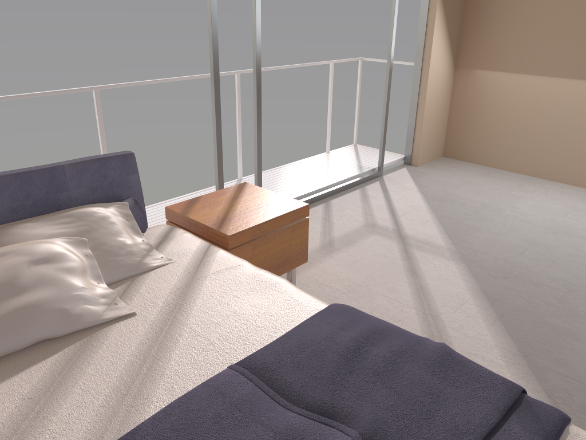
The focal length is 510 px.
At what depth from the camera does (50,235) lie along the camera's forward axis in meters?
2.08

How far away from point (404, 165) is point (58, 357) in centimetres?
458

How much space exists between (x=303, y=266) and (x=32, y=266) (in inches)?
75.4

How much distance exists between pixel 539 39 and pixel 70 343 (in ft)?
16.5

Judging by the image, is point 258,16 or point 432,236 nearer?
point 258,16

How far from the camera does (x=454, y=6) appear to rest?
17.1ft

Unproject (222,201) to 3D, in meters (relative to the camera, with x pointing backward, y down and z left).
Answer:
(-3.01, -0.11, 0.42)

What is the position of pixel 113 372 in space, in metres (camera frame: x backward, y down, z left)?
(-1.62, 0.48, 0.57)

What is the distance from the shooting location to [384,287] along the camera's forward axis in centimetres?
323

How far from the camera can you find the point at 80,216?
2.22m

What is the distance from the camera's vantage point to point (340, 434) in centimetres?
136

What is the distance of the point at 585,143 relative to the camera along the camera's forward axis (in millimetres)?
4939

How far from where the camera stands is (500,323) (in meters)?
2.88

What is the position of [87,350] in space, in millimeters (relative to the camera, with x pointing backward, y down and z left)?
(-1715, 440, 693)

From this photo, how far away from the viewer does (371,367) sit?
1.60 meters

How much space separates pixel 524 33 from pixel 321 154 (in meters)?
2.37

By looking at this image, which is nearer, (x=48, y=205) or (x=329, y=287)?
(x=48, y=205)

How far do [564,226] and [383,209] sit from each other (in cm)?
147

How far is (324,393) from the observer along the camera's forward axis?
1.50 meters

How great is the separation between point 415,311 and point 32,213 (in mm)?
2092

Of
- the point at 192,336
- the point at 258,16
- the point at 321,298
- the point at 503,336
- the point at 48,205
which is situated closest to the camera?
the point at 192,336

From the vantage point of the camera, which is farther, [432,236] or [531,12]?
[531,12]

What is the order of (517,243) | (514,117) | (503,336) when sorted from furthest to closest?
(514,117)
(517,243)
(503,336)
